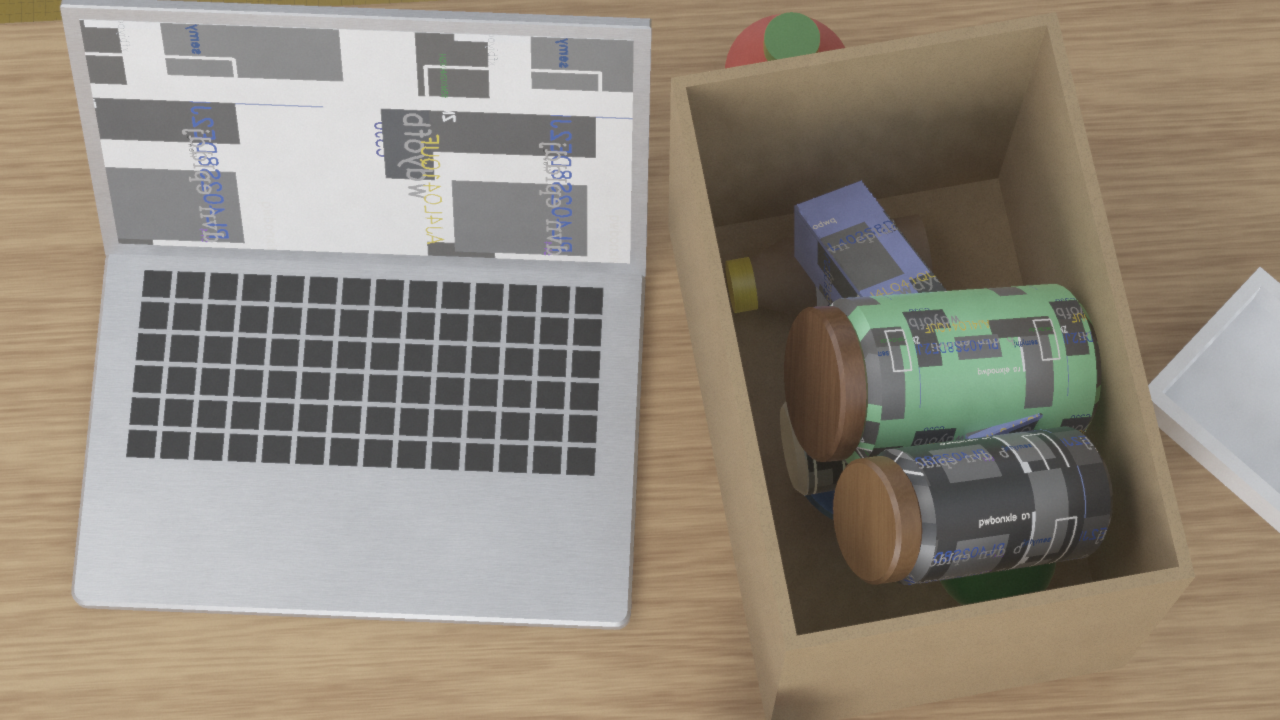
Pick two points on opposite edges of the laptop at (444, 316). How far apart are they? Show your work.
True span ≈ 30.9 cm
Edges: (101, 304), (643, 324)
Apparent span = sqrt((643 - 101)^2 + (324 - 304)^2) = 542 px
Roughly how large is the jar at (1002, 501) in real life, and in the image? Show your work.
True span ≈ 13.9 cm
Edges: (834, 526), (1111, 486)
Apparent span = sqrt((1111 - 834)^2 + (526 - 486)^2) = 280 px
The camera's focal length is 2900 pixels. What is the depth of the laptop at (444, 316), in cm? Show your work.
Depth = focal length * true span / apparent span = 2900 * 30.9 / 542 = 165.3 cm
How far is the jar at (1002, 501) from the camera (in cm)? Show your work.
Depth = focal length * true span / apparent span = 2900 * 13.9 / 280 = 144.0 cm
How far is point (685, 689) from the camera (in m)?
1.60
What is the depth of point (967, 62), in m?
1.50
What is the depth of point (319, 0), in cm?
245.8
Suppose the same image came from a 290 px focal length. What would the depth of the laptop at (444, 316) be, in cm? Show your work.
Depth = focal length * true span / apparent span = 290 * 30.9 / 542 = 16.5 cm
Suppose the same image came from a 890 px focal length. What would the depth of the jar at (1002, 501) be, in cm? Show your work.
Depth = focal length * true span / apparent span = 890 * 13.9 / 280 = 44.2 cm
